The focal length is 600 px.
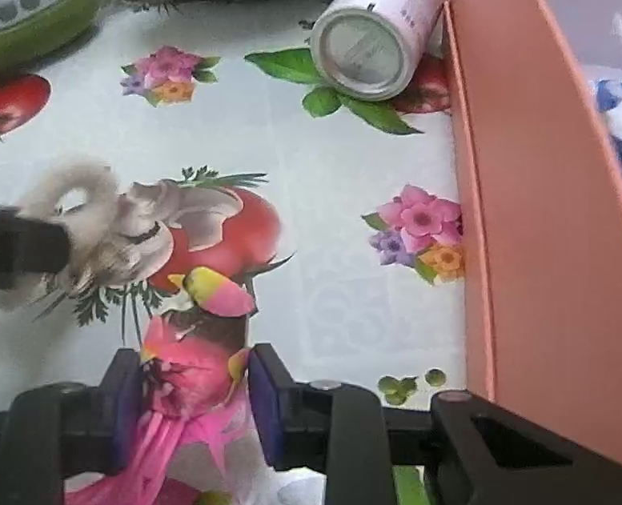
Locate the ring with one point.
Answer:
(85,213)

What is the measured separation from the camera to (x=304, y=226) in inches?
10.40

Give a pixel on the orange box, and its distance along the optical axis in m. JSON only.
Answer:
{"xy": [549, 204], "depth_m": 0.151}

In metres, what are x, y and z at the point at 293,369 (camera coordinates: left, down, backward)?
(0.006, 0.043, -0.218)

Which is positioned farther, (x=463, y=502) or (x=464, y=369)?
(x=464, y=369)

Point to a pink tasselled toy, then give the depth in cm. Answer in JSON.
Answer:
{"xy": [181, 389], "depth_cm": 13.7}

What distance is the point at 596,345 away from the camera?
0.111 meters

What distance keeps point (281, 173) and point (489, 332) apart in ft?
0.452

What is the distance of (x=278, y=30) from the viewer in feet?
1.215

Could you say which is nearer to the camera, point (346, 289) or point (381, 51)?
point (346, 289)

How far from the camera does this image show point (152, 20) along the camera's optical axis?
378mm

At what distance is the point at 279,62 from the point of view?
0.349 metres

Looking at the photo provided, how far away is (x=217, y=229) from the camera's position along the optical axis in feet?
0.859

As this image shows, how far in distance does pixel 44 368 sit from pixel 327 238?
0.130 m

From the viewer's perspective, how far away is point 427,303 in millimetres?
240

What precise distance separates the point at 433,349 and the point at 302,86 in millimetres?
179

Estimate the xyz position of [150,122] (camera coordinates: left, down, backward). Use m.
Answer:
(0.086, -0.071, -0.309)

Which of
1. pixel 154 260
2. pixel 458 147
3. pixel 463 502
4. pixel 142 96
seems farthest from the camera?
pixel 142 96

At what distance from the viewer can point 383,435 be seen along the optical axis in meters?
0.084

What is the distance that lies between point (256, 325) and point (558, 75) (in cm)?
14.4
